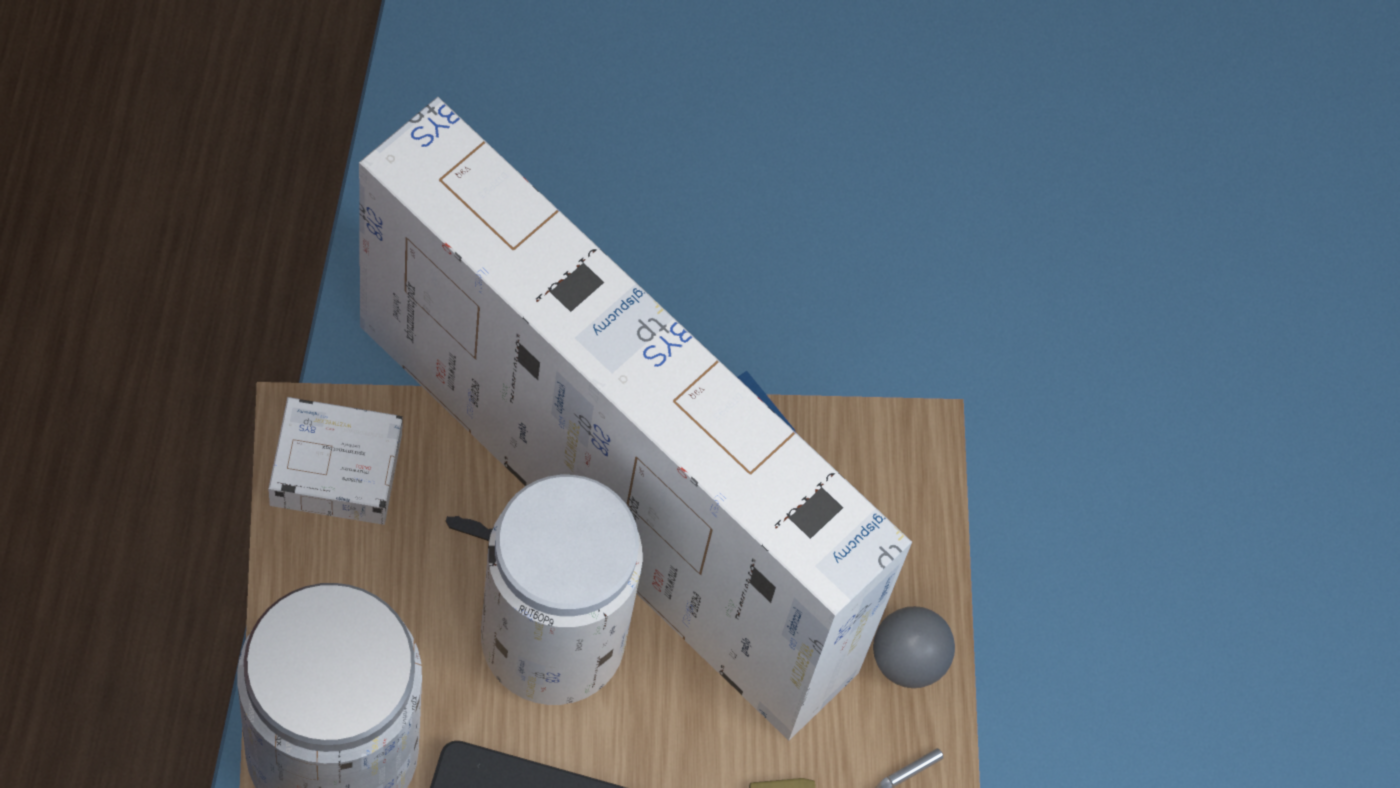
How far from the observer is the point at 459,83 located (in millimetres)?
1969

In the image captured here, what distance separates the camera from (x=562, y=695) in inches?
71.36

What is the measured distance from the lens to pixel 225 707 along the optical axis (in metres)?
2.512

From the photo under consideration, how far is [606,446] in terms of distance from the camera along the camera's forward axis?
5.689ft

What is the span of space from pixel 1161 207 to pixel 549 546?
0.464 metres

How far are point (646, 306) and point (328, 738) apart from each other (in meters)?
0.257

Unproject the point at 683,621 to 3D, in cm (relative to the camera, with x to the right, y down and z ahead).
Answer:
(-0.9, 11.8, 183.2)

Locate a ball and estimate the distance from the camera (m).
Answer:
(914, 647), 1.818 m

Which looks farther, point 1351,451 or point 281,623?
point 1351,451

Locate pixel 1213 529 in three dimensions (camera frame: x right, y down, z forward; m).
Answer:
(0.278, 0.073, 1.904)

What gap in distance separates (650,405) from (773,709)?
216 millimetres

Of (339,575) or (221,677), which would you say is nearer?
(339,575)

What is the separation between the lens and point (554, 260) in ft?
5.611

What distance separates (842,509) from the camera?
5.488ft

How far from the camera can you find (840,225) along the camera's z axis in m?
1.955

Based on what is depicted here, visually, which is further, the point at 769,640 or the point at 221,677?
the point at 221,677

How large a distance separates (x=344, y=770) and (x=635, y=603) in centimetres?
22.4

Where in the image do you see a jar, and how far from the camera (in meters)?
(560,589), 1.699 meters

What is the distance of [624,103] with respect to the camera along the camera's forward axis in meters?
1.973
